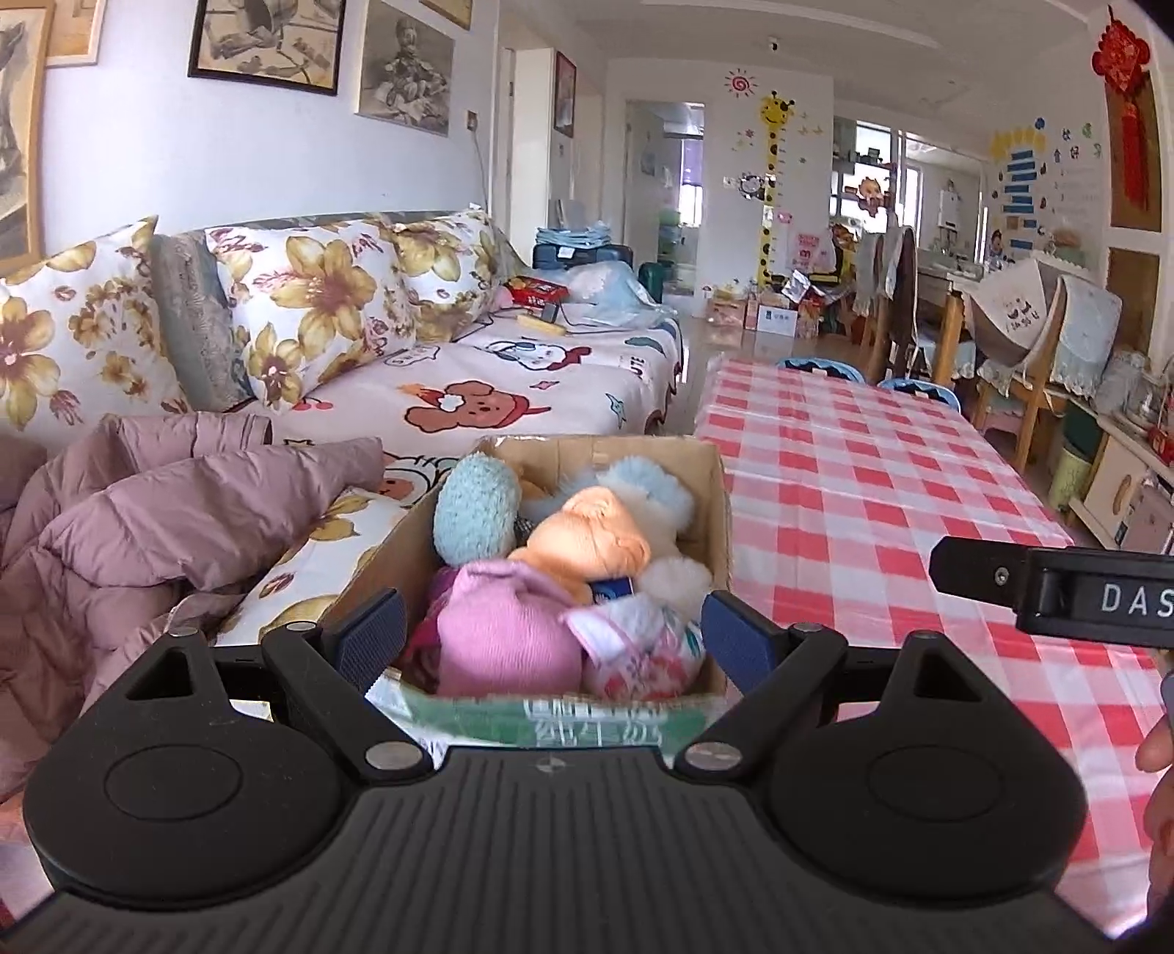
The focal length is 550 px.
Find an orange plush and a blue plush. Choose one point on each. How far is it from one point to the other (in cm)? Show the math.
Orange plush: at (588, 540), depth ~ 32.4 cm
Blue plush: at (474, 514), depth ~ 34.0 cm
Difference across the image ~ 7.2 cm
Depth difference = 34.0 - 32.4 = 1.6 cm
Total distance = sqrt(difference across the image**2 + depth difference**2) = sqrt(7.2**2 + 1.6**2) = 7.4 cm
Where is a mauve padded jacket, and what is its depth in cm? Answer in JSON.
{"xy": [147, 529], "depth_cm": 35.5}
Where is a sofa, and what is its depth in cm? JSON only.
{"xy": [478, 382], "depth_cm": 116.9}
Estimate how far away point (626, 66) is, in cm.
350.0
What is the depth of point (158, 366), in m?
0.66
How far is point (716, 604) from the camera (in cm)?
12.6
